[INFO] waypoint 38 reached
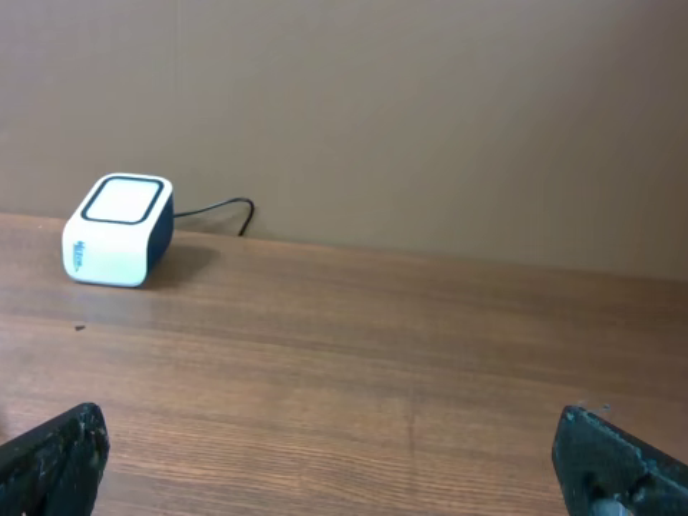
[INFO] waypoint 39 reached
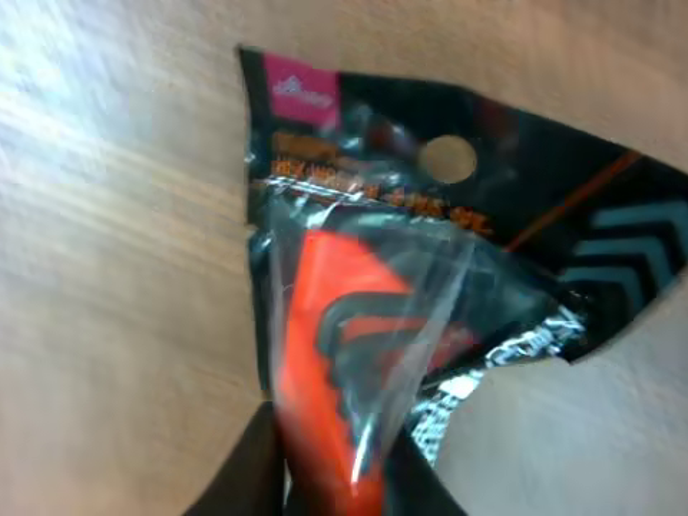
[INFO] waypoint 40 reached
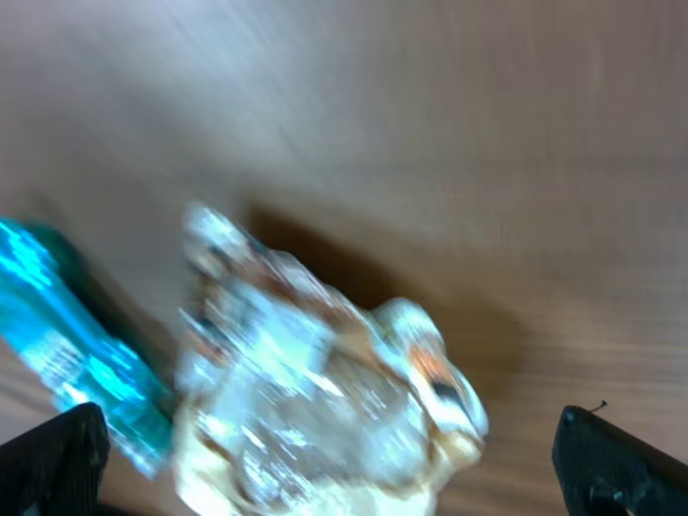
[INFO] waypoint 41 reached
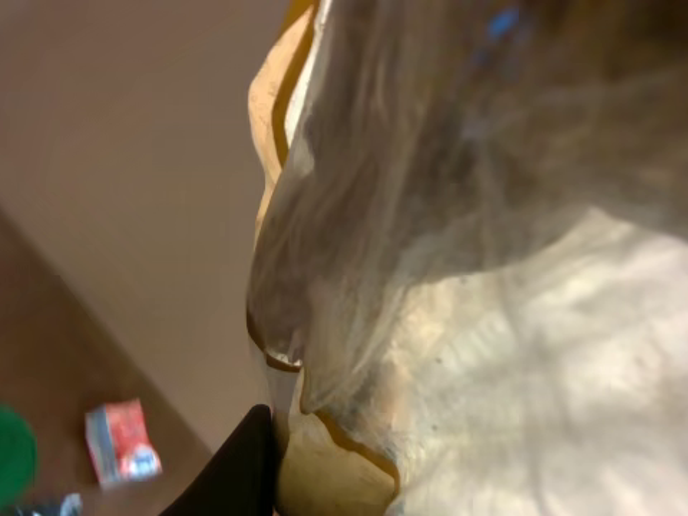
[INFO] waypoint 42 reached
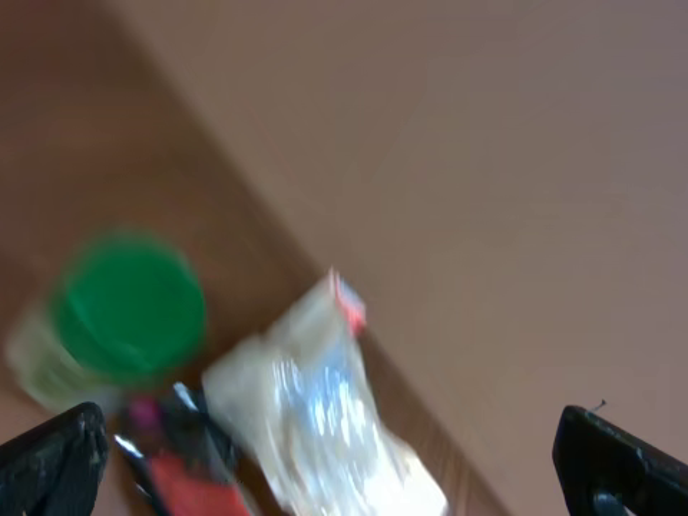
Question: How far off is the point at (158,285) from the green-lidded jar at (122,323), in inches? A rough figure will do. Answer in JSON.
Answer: {"result_in": 1}

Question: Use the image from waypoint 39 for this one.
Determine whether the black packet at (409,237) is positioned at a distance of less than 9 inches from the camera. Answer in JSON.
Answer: {"result": true}

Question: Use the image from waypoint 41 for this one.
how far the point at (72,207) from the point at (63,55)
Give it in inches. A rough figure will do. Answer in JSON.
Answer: {"result_in": 6}

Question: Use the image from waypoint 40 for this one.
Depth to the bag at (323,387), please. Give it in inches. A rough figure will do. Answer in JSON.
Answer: {"result_in": 8}

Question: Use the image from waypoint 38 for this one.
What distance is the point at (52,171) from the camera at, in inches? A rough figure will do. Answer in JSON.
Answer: {"result_in": 24}

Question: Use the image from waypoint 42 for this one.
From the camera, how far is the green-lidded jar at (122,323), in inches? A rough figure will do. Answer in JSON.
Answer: {"result_in": 8}

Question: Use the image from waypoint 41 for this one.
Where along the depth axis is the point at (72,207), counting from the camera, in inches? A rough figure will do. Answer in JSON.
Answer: {"result_in": 20}

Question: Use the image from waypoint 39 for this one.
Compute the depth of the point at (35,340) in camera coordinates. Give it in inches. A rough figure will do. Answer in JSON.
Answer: {"result_in": 4}

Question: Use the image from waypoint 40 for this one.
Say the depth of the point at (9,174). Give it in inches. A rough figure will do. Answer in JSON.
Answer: {"result_in": 11}

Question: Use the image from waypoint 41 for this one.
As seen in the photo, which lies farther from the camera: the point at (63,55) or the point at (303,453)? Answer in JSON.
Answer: {"result": "point at (63,55)"}

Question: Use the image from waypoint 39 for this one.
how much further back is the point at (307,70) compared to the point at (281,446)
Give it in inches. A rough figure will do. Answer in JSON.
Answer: {"result_in": 1}

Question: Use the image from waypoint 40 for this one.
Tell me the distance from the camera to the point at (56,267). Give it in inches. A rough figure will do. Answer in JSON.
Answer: {"result_in": 11}

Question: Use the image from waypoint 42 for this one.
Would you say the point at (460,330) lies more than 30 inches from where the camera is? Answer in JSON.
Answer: {"result": false}

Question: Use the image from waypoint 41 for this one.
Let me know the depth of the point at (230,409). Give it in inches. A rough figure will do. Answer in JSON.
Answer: {"result_in": 23}

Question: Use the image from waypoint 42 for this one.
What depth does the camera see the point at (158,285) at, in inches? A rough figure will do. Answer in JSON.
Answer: {"result_in": 9}

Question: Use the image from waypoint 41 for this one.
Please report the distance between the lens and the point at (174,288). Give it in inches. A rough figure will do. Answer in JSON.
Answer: {"result_in": 21}

